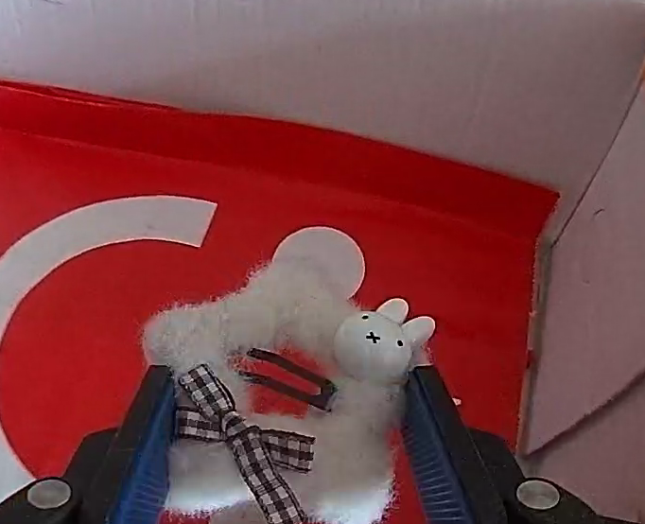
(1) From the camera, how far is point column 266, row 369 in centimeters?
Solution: 11.7 centimetres
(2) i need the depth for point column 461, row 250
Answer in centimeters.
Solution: 20.0 centimetres
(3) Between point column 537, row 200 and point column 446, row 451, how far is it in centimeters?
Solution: 12.5 centimetres
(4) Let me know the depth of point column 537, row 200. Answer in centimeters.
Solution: 18.8 centimetres
